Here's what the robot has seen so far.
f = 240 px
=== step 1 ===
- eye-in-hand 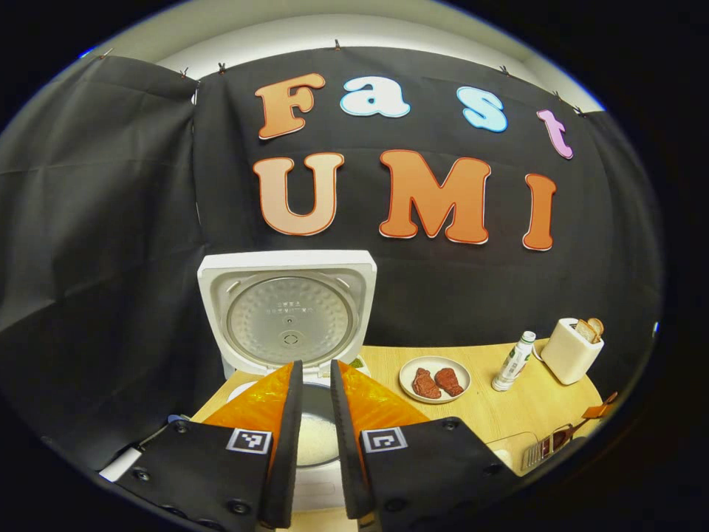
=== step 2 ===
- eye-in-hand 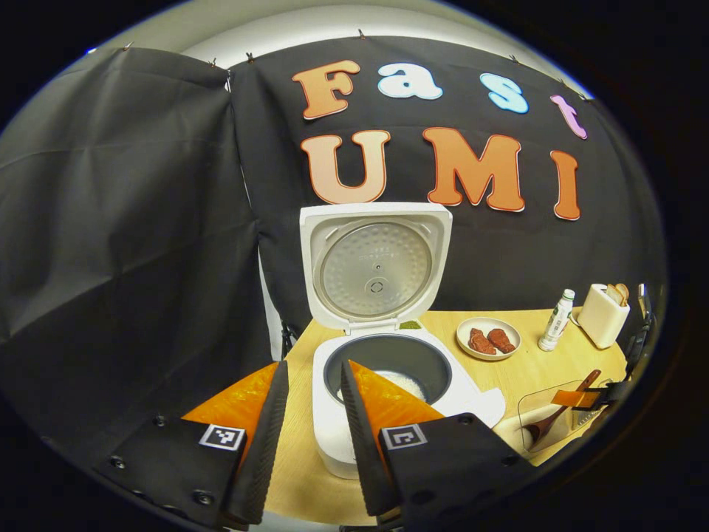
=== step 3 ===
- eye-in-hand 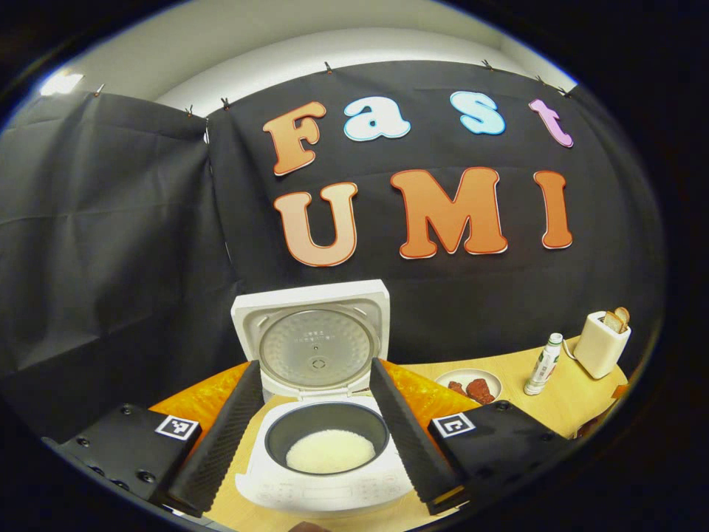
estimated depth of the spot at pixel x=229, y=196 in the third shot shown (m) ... 0.889
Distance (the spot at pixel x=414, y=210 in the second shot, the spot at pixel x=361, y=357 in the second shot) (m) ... 0.309
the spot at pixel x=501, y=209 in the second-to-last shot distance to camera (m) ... 0.680
